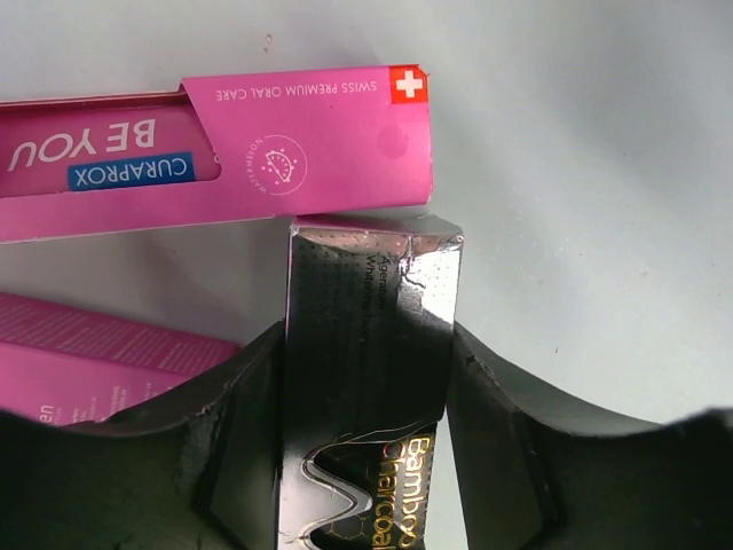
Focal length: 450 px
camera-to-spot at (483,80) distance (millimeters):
150
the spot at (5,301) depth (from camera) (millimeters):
134
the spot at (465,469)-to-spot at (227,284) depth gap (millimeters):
37
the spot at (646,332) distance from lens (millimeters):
180
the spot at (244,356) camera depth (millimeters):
112
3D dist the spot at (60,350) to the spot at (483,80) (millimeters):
152
